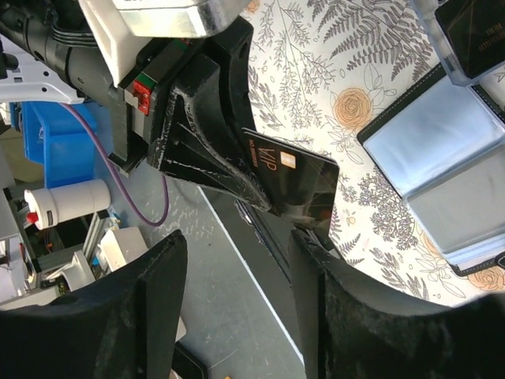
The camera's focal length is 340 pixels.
(1) Suppose a light puff of air blows the black credit card located at column 492, row 28 slightly toward the camera's left. Do the black credit card located at column 492, row 28 and the dark credit card located at column 297, row 174 end up further apart or closer together?
Solution: closer together
(2) If a scanner moves across this frame left to right, which of the dark credit card located at column 297, row 174 or the black credit card located at column 492, row 28 gets scanned earlier?
Solution: the dark credit card
(3) If the items were numbered upward starting from the bottom of the picture, which of the dark credit card located at column 297, row 174 or the black credit card located at column 492, row 28 gets the larger number?
Solution: the black credit card
